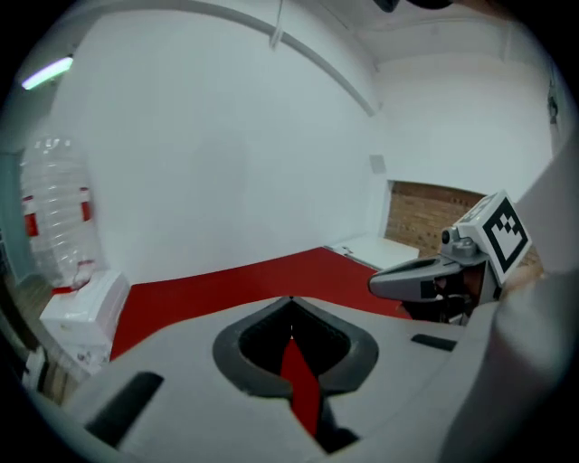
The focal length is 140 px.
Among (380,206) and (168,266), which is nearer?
(168,266)

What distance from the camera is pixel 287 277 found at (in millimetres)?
630

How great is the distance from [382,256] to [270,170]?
992 mm

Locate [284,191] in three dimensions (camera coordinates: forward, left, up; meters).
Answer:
(0.715, 0.027, 0.215)

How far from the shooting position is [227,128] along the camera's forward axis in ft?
1.487

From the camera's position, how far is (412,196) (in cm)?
128.5

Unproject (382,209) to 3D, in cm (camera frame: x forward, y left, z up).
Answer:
(140.0, -107.4, 25.4)

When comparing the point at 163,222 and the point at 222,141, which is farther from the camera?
the point at 222,141

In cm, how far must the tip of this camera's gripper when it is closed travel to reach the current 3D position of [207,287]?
53.4

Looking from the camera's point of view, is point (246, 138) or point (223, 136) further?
point (246, 138)

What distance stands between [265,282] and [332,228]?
0.730m

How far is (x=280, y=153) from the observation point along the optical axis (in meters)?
0.635

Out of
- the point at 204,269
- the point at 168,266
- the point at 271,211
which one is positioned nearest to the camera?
the point at 168,266

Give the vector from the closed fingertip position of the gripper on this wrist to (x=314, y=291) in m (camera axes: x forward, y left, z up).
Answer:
(0.431, -0.096, -0.201)

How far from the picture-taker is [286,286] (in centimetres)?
56.1

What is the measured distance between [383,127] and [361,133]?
455 mm

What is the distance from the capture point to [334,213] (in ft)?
3.464

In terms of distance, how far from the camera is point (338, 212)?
3.568ft

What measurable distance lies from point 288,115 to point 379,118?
136.2cm

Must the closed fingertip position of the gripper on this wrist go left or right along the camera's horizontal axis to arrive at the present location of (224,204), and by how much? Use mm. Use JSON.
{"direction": "left", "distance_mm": 282}

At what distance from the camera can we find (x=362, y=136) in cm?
108.7

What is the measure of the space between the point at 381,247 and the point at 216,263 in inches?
51.50

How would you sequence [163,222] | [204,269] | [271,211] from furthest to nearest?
1. [271,211]
2. [204,269]
3. [163,222]

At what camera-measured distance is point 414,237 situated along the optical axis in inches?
51.44

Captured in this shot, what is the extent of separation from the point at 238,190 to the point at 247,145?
20.6 cm

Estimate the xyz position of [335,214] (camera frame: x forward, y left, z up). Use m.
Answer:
(1.063, -0.366, 0.132)

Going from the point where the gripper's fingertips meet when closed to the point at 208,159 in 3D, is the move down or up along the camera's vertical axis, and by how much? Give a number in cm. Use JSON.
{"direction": "up", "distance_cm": 33.2}
